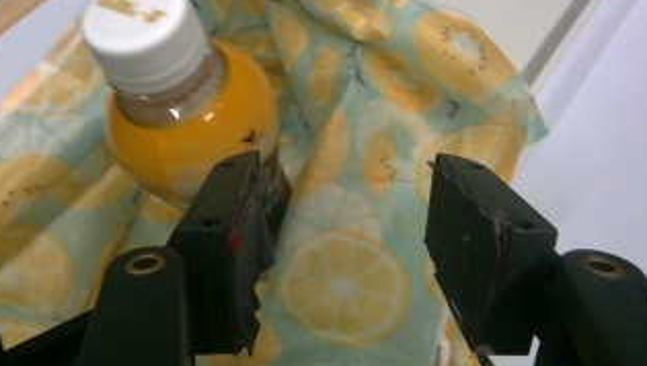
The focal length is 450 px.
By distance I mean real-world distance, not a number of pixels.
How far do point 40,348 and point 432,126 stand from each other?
0.620 ft

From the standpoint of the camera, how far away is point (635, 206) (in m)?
0.255

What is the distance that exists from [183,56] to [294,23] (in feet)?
0.439

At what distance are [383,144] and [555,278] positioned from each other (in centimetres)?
13.7

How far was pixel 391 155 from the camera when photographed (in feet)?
0.675

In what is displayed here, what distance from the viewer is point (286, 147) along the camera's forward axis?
27.3 centimetres

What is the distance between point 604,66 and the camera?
0.297 m

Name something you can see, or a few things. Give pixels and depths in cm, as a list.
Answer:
- white cap (146, 23): 11.2 cm

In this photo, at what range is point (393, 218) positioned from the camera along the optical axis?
194mm

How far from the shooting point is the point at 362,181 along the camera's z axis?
19.8cm

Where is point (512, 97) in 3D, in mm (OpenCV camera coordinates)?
(80, -37, 193)

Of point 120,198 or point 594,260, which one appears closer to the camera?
point 594,260

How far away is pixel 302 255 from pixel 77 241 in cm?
11.6

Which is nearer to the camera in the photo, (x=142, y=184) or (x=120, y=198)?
(x=142, y=184)

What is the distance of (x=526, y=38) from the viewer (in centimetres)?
31.1

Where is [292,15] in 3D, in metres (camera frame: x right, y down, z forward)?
(-0.017, -0.091, 0.240)

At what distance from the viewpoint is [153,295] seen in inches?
2.50

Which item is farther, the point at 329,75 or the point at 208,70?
the point at 329,75
